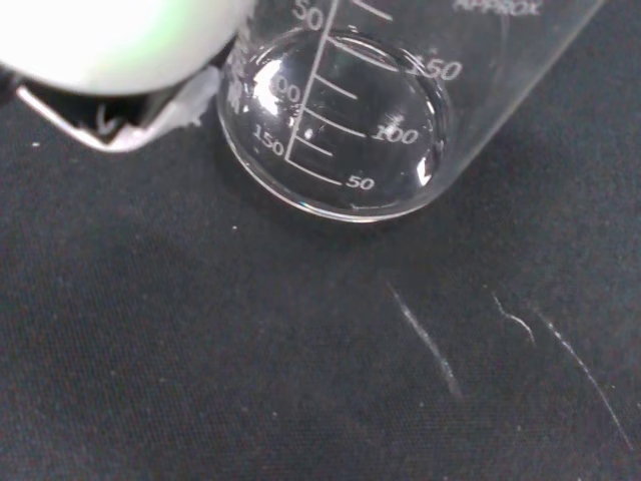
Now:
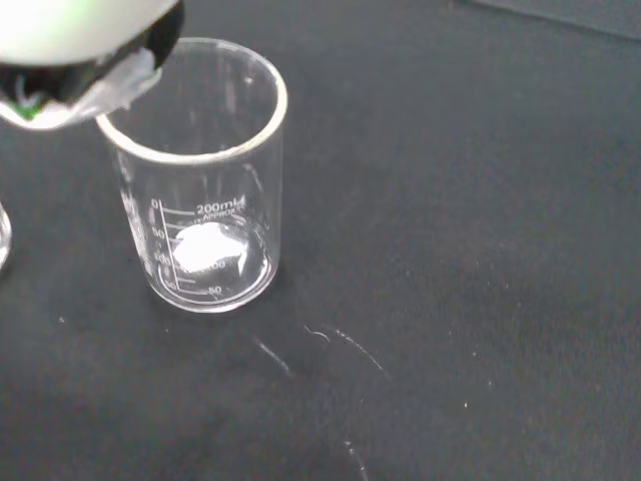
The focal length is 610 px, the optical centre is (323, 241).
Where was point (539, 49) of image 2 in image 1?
out of view
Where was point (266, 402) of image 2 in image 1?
[400, 430]
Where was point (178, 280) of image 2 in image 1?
[297, 141]
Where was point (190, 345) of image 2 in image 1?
[277, 269]
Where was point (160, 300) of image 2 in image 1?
[238, 162]
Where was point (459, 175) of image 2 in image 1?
out of view
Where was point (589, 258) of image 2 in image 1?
out of view
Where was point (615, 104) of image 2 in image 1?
out of view
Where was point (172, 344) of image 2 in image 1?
[244, 256]
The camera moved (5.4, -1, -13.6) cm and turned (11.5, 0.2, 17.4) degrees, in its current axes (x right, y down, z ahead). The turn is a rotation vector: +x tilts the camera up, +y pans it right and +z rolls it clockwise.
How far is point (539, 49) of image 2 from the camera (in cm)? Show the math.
Match in image 1: out of view, so can't triangulate
Estimated depth ≈ 41.7 cm
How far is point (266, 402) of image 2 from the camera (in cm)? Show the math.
Match in image 1: (400, 430)
Lens distortion: small
With the camera's turn undone = (400, 430) rotated by (-11.5, -0.2, -17.4) degrees = (481, 537)
Parallax in x = 481 − 266 = 215 px
Pixels from centre = 481 − 323 = 158 px
Depth = (focal length × move right − pixels from centre × move ahead) / parallax = (610 × 5.4 − 158 × (-13.6)) / 215 = (3294 − (-2148.8)) / 215 = 5442.8 / 215 = 25.3 cm
